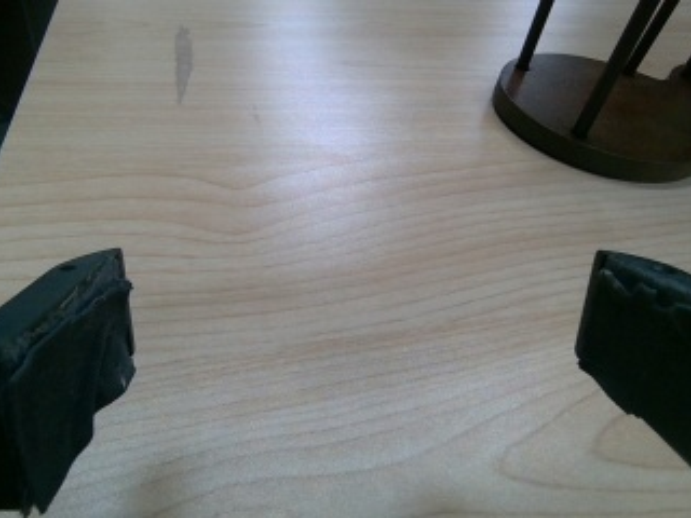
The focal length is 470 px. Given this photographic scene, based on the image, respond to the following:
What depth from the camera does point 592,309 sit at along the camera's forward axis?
0.092m

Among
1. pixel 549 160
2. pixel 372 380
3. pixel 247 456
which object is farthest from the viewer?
pixel 549 160

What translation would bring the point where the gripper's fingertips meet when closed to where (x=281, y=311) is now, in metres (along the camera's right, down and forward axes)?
(-0.020, 0.009, 0.031)

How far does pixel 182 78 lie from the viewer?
23.5 cm

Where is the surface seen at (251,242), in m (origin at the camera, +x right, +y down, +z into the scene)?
(-0.033, -0.006, 0.163)

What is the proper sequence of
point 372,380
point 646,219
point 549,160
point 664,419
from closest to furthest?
point 664,419
point 372,380
point 646,219
point 549,160

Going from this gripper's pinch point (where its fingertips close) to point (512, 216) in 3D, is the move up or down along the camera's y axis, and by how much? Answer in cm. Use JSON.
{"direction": "up", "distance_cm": 2.4}

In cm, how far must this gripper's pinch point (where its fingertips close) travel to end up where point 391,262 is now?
5.5

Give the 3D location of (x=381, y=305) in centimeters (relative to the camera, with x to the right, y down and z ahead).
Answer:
(1.1, 1.5, 15.2)

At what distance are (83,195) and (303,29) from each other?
0.193 m

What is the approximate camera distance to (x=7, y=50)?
3.738ft

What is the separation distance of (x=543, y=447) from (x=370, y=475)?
0.048 metres

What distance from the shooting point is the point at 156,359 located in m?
0.127

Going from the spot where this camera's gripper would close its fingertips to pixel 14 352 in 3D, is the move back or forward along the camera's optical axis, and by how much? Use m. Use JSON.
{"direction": "back", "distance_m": 0.058}

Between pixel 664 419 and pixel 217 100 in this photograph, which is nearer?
pixel 664 419

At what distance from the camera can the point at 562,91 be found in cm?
25.2

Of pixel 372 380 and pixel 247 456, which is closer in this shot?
pixel 247 456

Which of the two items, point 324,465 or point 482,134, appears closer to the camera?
point 324,465

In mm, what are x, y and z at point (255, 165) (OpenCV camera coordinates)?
(-38, -39, 194)

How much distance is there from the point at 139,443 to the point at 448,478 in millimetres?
77

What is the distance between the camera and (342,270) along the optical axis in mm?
160

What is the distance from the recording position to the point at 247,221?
0.557 feet

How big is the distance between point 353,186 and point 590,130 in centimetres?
12.1

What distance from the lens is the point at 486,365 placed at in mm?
143

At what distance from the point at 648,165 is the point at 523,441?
15.3 centimetres

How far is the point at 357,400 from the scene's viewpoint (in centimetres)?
12.8

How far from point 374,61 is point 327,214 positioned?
14.2cm
